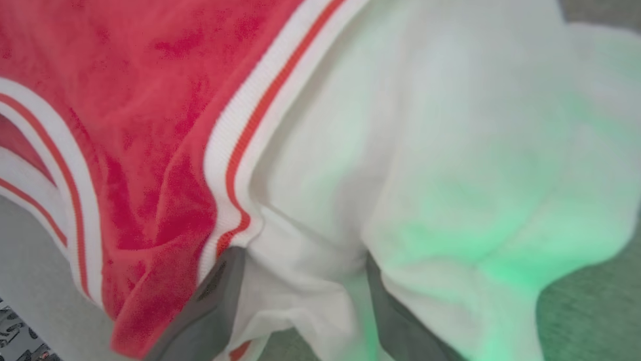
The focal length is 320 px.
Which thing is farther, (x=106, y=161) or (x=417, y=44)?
(x=106, y=161)

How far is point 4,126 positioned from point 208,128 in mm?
135

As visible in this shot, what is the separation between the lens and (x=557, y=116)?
7.8 cm

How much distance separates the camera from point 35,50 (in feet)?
0.45

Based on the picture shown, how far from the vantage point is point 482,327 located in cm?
7.2

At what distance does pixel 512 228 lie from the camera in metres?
0.08

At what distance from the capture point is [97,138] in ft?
0.41

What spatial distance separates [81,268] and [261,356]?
0.266 ft

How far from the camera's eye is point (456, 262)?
0.267 feet

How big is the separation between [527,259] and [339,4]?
79mm

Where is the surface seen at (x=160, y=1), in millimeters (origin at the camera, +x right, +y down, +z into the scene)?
(-56, -63, 112)

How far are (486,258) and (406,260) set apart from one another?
0.76 inches

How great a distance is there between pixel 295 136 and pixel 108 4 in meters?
0.10

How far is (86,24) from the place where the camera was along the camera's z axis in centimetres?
12.6

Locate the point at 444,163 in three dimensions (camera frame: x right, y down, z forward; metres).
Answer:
(0.029, -0.004, 0.080)

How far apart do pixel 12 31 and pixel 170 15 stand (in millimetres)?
98

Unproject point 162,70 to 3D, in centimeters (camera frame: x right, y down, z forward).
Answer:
(-5.7, -4.0, 11.5)

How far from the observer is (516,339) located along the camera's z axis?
0.245 ft

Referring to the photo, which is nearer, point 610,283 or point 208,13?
point 610,283

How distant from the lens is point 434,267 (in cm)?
8.2
